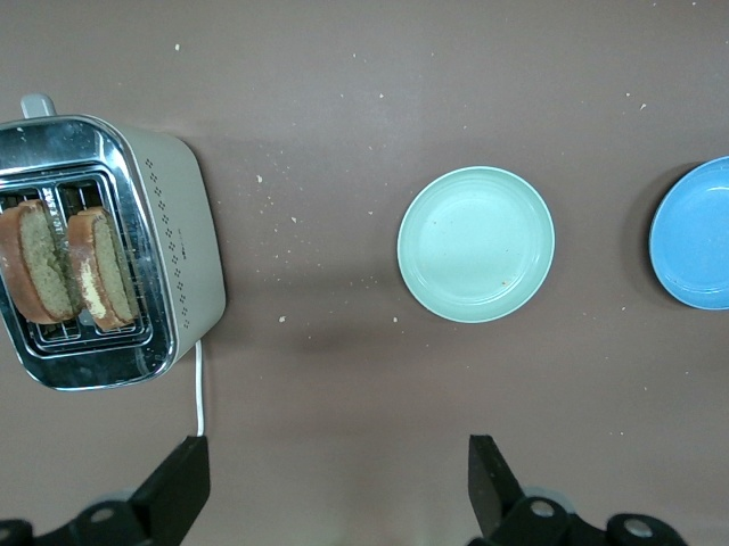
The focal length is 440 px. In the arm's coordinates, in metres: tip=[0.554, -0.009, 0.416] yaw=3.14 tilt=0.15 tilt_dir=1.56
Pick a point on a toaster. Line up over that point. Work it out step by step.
Toaster: pixel (72, 162)
Where the gripper would land: (360, 247)
Error right in the picture ≈ -0.238 m
Error up in the picture ≈ 0.112 m
Picture right, in the arm's axes = (cos(yaw), sin(yaw)) = (cos(3.14), sin(3.14)) = (-1.000, 0.002)
Picture up, in the arm's axes = (-sin(yaw), cos(yaw)) = (-0.002, -1.000)
Move = error right × picture right + error up × picture up = -0.238 × (-1.000, 0.002) + 0.112 × (-0.002, -1.000) = (0.238, -0.112) m
New position = tip + move = (0.554, -0.009) + (0.238, -0.112) = (0.792, -0.121) m
Length of the move = √(0.238² + (-0.112)²) = 0.263 m
Lined up before the move (within 0.02 m)? 0.263 ≥ 0.02, so no
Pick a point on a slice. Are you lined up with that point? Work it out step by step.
Slice: pixel (97, 258)
Where the gripper would land: (360, 247)
Error right in the picture ≈ -0.206 m
Error up in the picture ≈ 0.035 m (measured parallel to the ground, though from here the point appears below the landing spot)
Picture right, in the arm's axes = (cos(yaw), sin(yaw)) = (cos(3.14), sin(3.14)) = (-1.000, 0.002)
Picture up, in the arm's axes = (-sin(yaw), cos(yaw)) = (-0.002, -1.000)
Move = error right × picture right + error up × picture up = -0.206 × (-1.000, 0.002) + 0.035 × (-0.002, -1.000) = (0.206, -0.035) m
New position = tip + move = (0.554, -0.009) + (0.206, -0.035) = (0.760, -0.044) m
Length of the move = √(0.206² + (-0.035)²) = 0.209 m
Lined up (within 0.02 m)? 0.209 ≥ 0.02, so no
